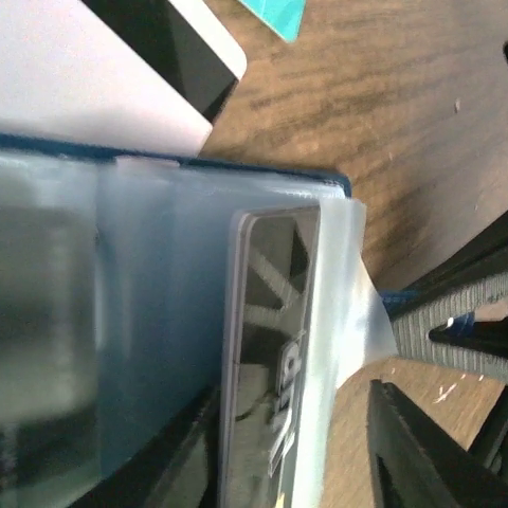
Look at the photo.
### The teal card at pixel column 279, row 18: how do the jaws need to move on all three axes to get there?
Left: 0.2in; up: 3.2in; forward: 1.5in.

